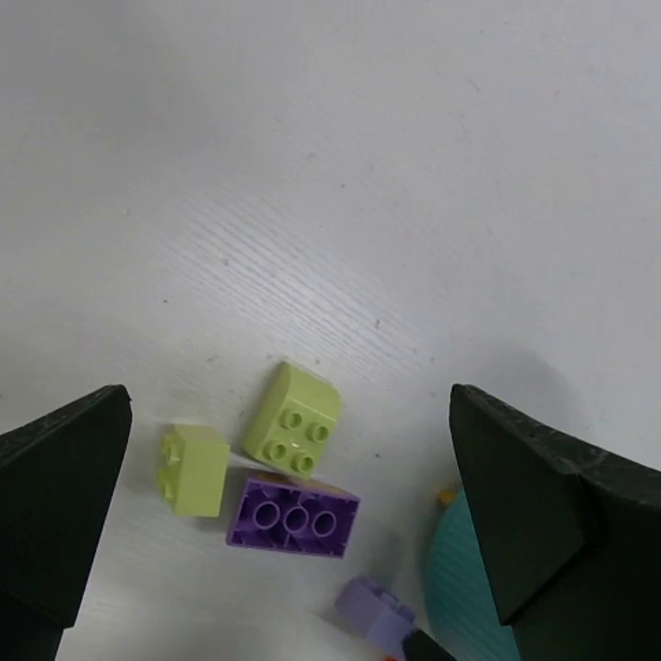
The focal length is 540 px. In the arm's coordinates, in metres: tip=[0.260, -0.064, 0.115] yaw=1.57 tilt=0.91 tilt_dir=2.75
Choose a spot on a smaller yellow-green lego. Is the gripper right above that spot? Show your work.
Smaller yellow-green lego: at (190, 475)
Where the gripper would land: (191, 360)
Error right in the image ≈ -0.008 m
Error up in the image ≈ -0.044 m
Image right, in the arm's axes = (cos(yaw), sin(yaw)) = (cos(1.57), sin(1.57)) = (0.001, 1.000)
Image up, in the arm's axes = (-sin(yaw), cos(yaw)) = (-1.000, 0.001)
Move = error right × image right + error up × image up = -0.008 × (0.001, 1.000) + (-0.044) × (-1.000, 0.001) = (0.044, -0.008) m
Target = tip + move = (0.260, -0.064) + (0.044, -0.008) = (0.304, -0.072) m
Distance to move = √(0.044² + (-0.008)²) = 0.045 m
Lined up (within 0.02 m)? 0.045 ≥ 0.02, so no
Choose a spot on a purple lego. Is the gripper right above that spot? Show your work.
Purple lego: at (285, 515)
Where the gripper would land: (191, 360)
Error right in the image ≈ 0.038 m
Error up in the image ≈ -0.073 m
Image right, in the arm's axes = (cos(yaw), sin(yaw)) = (cos(1.57), sin(1.57)) = (0.001, 1.000)
Image up, in the arm's axes = (-sin(yaw), cos(yaw)) = (-1.000, 0.001)
Move = error right × image right + error up × image up = 0.038 × (0.001, 1.000) + (-0.073) × (-1.000, 0.001) = (0.073, 0.038) m
Target = tip + move = (0.260, -0.064) + (0.073, 0.038) = (0.333, -0.026) m
Distance to move = √(0.073² + 0.038²) = 0.082 m
Lined up (within 0.02 m)? 0.082 ≥ 0.02, so no
